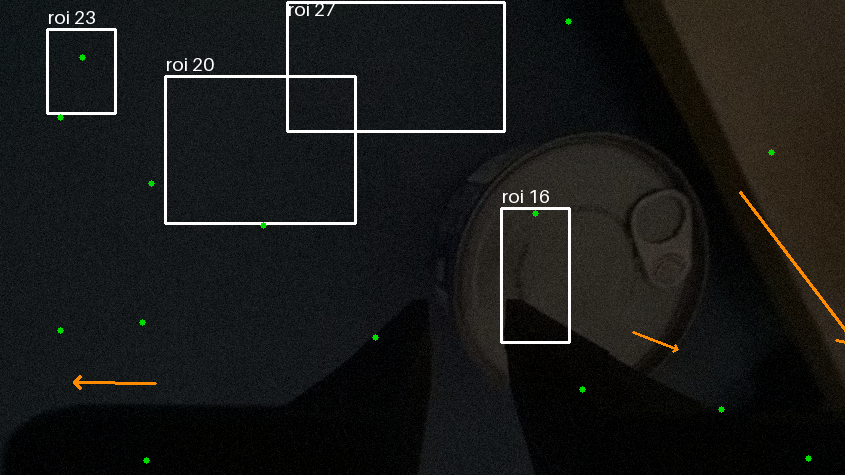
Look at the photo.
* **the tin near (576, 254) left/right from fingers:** 35 millimeters right
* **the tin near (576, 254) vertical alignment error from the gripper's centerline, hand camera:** 7 millimeters up
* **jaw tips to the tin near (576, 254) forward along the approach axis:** 24 millimeters
